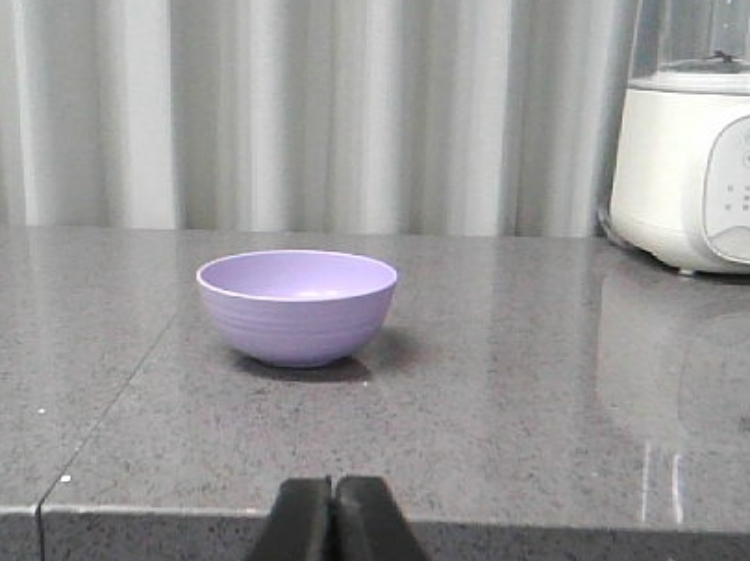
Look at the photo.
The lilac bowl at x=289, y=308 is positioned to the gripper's left.
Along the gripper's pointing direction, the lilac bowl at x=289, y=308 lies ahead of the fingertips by 41 centimetres.
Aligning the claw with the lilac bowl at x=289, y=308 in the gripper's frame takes 2 centimetres to the left and 12 centimetres down.
